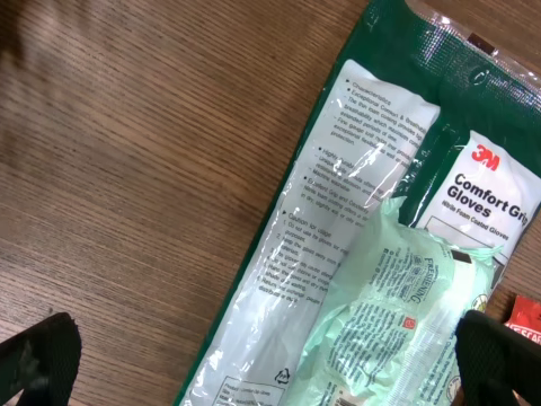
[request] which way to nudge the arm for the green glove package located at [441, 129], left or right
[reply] Right.
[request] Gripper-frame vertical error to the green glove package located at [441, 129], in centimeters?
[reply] 2.6 centimeters up.
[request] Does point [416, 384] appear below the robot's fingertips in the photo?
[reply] Yes.
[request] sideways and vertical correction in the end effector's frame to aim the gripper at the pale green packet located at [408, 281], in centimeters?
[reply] 5.8 centimeters to the right; 2.3 centimeters down.
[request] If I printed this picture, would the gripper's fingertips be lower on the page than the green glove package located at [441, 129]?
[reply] Yes.
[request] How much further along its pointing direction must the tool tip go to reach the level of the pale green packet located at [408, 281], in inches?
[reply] 2.0 inches.
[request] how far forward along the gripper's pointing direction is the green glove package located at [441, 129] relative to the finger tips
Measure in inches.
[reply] 4.2 inches.
